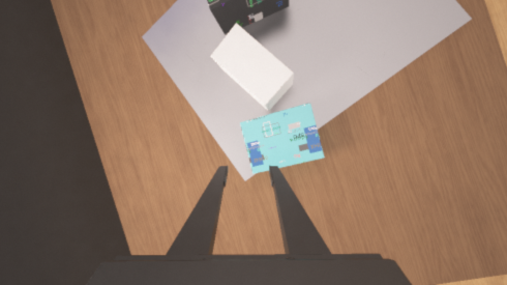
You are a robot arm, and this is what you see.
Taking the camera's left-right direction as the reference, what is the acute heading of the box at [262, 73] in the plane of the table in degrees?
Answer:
About 43 degrees.
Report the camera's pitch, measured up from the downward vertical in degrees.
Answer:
About 10 degrees.
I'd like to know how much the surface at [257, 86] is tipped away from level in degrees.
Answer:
About 0 degrees.
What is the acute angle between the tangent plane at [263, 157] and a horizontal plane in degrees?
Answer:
About 0 degrees.
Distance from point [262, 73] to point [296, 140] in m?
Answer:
About 0.10 m.
